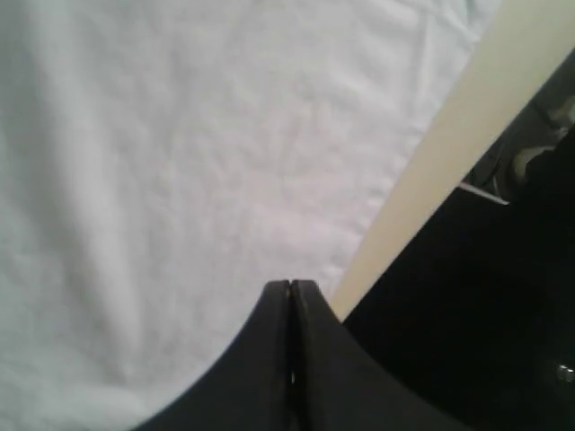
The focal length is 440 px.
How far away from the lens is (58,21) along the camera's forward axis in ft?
0.645

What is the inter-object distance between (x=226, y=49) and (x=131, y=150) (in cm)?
6.8

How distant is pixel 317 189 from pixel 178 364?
0.111m

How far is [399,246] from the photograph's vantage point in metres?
0.246

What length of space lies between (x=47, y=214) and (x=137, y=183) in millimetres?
41

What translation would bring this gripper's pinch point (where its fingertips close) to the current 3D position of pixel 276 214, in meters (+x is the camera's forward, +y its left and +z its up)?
(0.109, 0.007, 0.022)

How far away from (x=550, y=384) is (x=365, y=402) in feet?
0.842

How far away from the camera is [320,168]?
0.235 meters

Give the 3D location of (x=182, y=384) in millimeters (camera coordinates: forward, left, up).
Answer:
(216, 50, -92)

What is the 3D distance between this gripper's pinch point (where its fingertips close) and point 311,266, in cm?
11.4

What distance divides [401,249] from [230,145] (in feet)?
0.360

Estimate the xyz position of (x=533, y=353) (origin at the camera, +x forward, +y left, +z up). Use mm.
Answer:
(278, -154, -98)

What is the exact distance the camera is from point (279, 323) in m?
0.092

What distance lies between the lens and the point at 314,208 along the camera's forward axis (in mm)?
234

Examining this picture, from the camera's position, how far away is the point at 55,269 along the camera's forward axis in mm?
202

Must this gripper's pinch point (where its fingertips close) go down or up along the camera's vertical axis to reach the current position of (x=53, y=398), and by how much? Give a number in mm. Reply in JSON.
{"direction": "down", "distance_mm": 59}

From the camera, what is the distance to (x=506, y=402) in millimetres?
281

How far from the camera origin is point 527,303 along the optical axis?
31.1 cm

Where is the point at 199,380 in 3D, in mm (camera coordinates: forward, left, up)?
(73, 14, -30)

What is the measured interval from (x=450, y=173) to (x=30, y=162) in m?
0.216

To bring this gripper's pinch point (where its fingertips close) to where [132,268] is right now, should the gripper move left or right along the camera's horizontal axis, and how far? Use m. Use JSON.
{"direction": "left", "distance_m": 0.075}

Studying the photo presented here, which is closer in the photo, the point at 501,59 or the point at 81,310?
the point at 81,310

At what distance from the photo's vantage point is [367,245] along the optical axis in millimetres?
241
